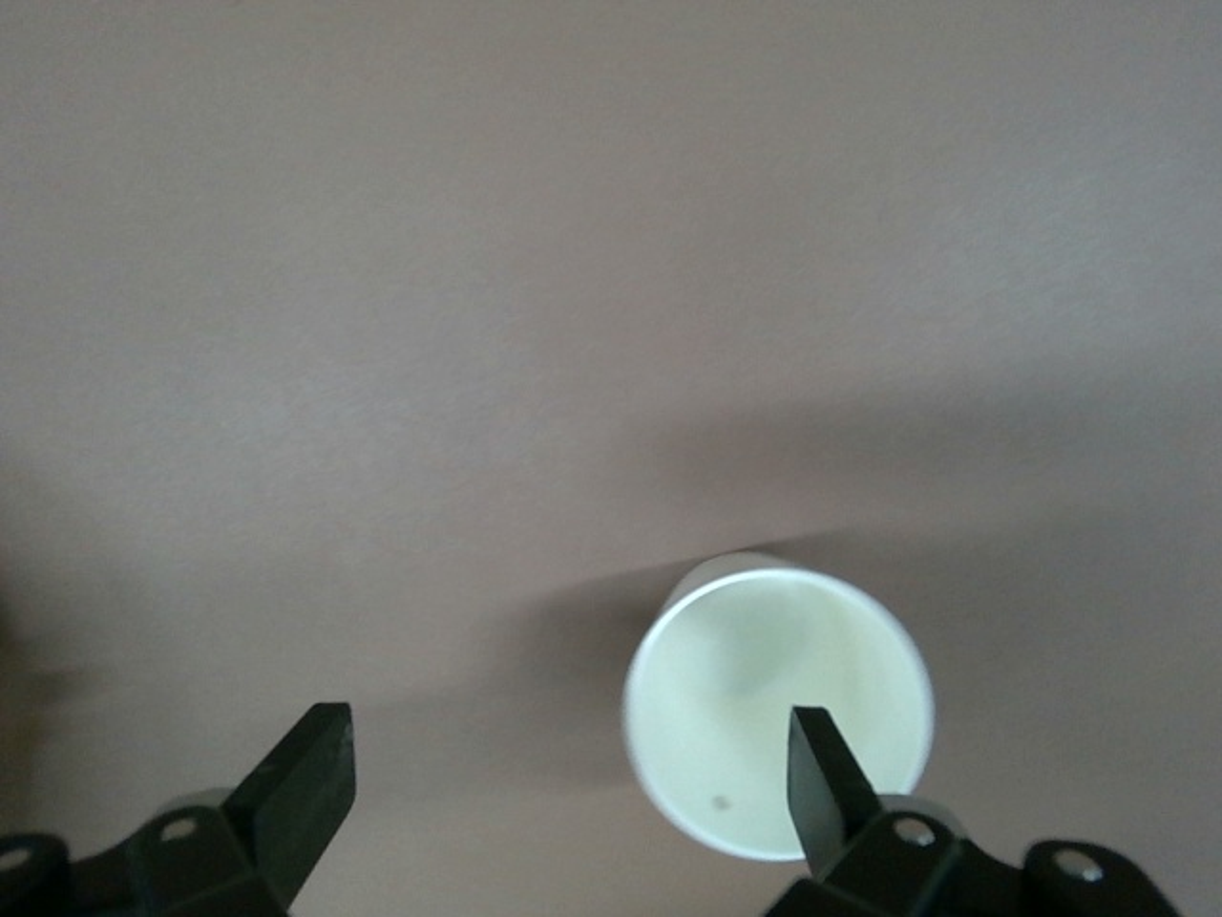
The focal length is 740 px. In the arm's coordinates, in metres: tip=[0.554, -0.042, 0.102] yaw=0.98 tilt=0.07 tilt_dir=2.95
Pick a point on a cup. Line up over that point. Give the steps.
Cup: pixel (757, 639)
Where the gripper would land: (597, 627)
Gap right in the image ≈ 0.058 m
Gap up in the image ≈ -0.004 m
Image right, in the arm's axes = (cos(yaw), sin(yaw)) = (cos(0.98), sin(0.98)) = (0.557, 0.830)
Image up, in the arm's axes = (-sin(yaw), cos(yaw)) = (-0.830, 0.557)
Move = gap right × image right + gap up × image up = 0.058 × (0.557, 0.830) + (-0.004) × (-0.830, 0.557) = (0.036, 0.046) m
Target = tip + move = (0.554, -0.042) + (0.036, 0.046) = (0.590, 0.004) m
Distance to move = √(0.036² + 0.046²) = 0.058 m
Lined up before moving (within 0.02 m)? 0.058 ≥ 0.02, so no
